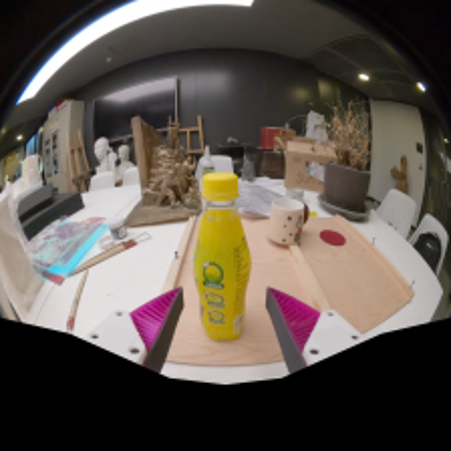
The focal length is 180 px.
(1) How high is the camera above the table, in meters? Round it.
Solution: 0.26 metres
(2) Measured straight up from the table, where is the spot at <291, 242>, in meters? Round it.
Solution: 0.02 metres
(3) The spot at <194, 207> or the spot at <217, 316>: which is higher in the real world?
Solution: the spot at <217, 316>
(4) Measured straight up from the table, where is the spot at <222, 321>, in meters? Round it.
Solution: 0.06 metres
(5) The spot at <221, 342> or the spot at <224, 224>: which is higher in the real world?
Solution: the spot at <224, 224>
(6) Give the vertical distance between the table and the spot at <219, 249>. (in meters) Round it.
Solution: 0.17 metres
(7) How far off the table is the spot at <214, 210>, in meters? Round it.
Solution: 0.20 metres
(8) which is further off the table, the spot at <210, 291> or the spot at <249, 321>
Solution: the spot at <210, 291>
